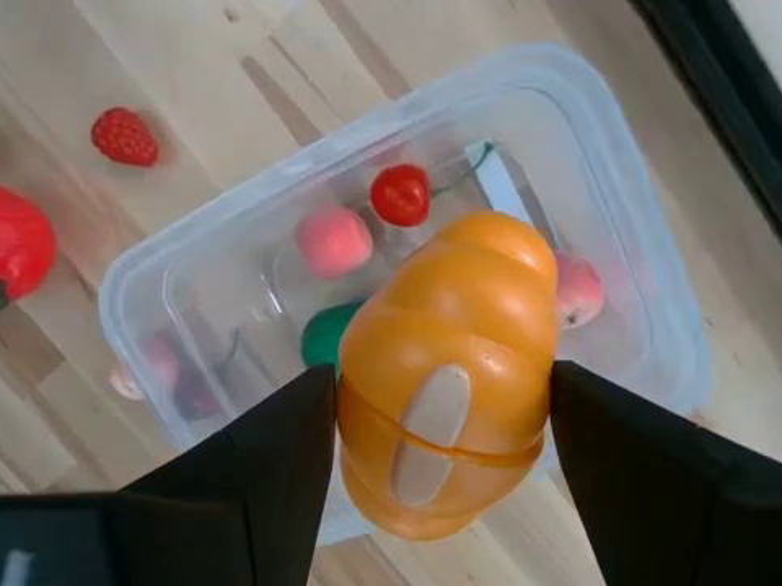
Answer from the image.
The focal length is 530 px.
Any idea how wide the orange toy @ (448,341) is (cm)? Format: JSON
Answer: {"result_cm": 3.7}
